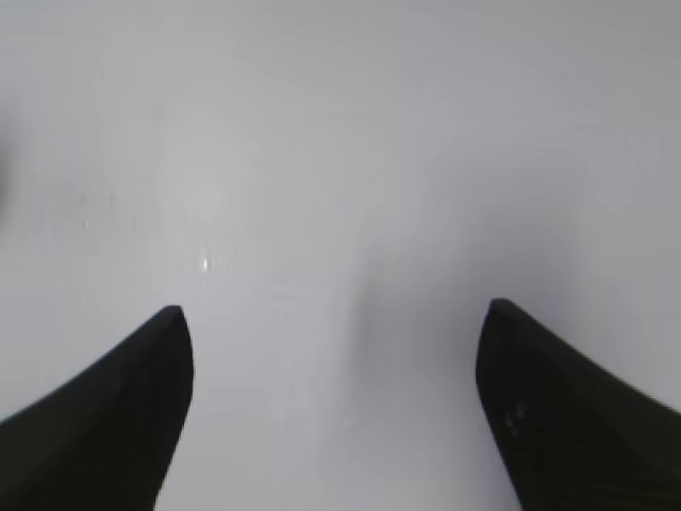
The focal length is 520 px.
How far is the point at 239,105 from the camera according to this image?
295mm

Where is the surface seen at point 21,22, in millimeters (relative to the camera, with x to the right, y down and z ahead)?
(-177, -118, 290)

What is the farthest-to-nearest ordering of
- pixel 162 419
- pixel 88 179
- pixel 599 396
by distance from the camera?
1. pixel 88 179
2. pixel 162 419
3. pixel 599 396

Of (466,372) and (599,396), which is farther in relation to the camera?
(466,372)

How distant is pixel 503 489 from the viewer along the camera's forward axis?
0.308 metres

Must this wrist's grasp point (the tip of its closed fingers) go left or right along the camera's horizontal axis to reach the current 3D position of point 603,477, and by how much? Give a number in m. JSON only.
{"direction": "right", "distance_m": 0.037}

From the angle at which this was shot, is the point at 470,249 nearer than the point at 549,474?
No

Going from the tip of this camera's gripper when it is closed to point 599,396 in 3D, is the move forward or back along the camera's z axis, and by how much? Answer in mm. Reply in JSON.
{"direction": "back", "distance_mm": 40}

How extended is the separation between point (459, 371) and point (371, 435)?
0.207 feet

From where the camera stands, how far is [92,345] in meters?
0.297

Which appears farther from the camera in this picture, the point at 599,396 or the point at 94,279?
the point at 94,279

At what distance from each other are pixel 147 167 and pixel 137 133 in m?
0.020

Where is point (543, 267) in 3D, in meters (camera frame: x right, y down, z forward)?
(0.116, 0.018, 0.302)

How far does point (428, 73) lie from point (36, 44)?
21.8 cm

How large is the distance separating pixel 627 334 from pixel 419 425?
5.16 inches

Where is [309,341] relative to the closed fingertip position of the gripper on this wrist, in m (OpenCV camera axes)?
(-0.018, 0.035, 0.179)

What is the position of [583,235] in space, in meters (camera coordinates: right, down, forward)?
(0.138, 0.000, 0.302)

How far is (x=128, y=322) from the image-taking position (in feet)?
0.975

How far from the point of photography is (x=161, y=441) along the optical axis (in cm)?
10.2

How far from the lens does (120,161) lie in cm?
29.4

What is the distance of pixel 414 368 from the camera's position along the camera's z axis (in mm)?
303

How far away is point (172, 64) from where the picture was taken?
29.3 cm

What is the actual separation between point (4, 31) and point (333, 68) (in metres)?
0.183

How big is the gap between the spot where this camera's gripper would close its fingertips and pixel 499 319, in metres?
0.037

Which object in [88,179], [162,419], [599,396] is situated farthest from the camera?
[88,179]

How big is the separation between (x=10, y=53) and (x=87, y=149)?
2.65 inches

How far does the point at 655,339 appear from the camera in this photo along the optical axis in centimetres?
30.6
